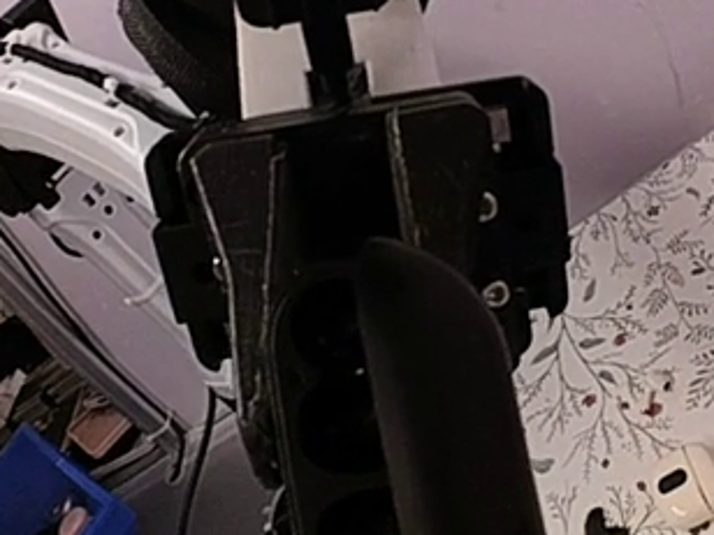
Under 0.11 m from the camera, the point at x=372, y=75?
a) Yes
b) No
b)
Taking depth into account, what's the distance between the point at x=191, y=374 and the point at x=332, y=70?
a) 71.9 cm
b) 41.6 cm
a)
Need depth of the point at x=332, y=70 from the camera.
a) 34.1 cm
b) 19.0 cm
b)
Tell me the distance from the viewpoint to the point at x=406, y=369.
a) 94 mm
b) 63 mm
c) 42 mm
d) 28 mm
a)
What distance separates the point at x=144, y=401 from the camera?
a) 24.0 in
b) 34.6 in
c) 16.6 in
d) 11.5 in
b)
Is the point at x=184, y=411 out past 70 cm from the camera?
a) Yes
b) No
a)
